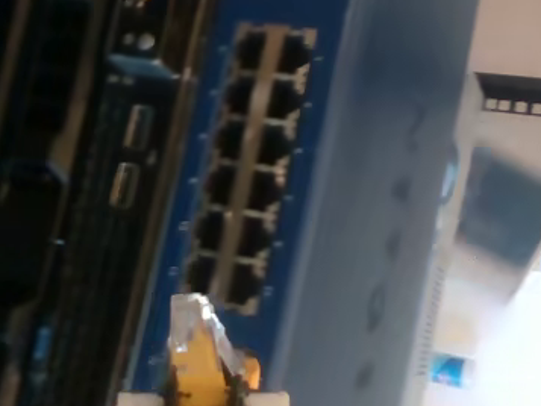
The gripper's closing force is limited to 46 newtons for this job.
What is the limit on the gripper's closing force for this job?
The closing force is limited to 46 newtons.

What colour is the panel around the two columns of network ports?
The panel around the ports is blue.

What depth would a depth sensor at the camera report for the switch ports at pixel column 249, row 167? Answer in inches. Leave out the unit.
11.3

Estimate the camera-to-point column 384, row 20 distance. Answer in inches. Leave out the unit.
12.9

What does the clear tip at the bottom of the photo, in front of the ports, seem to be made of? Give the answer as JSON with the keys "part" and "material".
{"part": "clear tip", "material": "transparent plastic"}

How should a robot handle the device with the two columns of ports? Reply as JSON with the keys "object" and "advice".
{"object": "device with two columns of ports", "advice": "Approach slowly, line up squarely with a port before inserting anything, and avoid forcing or scraping the contacts."}

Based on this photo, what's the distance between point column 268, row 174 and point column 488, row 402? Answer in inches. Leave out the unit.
91.8

